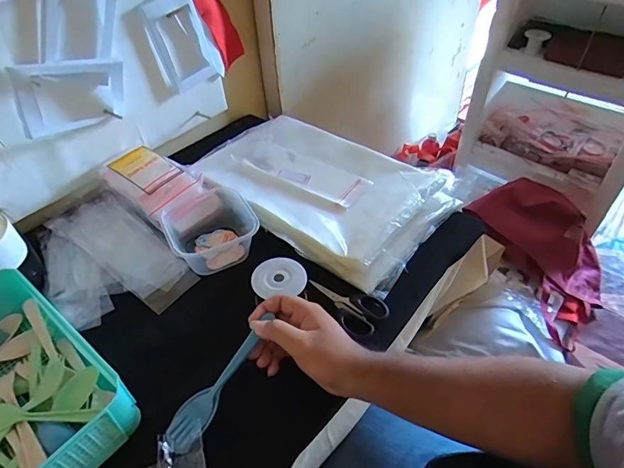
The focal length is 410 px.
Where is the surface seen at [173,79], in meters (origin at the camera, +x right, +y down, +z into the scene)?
(-0.233, -0.259, 0.690)

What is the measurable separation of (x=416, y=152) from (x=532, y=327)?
0.71 metres

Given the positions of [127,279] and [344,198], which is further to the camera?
[344,198]

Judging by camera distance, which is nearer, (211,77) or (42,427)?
(42,427)

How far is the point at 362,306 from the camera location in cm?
51.9

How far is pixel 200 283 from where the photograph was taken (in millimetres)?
559

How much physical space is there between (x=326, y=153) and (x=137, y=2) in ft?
1.18

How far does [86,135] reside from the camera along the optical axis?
61.9 centimetres

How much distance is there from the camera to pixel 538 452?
1.216 feet

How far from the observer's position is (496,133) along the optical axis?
54.34 inches

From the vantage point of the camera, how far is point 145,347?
517 mm

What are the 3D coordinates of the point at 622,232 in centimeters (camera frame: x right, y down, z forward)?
(108.9, -0.4, 144.2)

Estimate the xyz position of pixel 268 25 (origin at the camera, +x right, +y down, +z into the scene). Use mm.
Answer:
(-84, -401, 792)

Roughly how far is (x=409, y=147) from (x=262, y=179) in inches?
37.96

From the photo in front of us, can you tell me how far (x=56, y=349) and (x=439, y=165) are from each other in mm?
1291

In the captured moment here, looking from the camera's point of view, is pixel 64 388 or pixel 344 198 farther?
pixel 344 198

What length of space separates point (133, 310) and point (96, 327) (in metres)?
0.05

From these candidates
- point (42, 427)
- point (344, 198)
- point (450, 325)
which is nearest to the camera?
point (42, 427)

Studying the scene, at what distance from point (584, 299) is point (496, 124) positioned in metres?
0.61

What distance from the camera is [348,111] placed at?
1624mm

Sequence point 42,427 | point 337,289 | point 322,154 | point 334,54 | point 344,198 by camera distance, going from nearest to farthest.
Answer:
point 42,427, point 337,289, point 344,198, point 322,154, point 334,54

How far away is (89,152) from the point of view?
25.26 inches

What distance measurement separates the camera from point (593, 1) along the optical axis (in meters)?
1.00
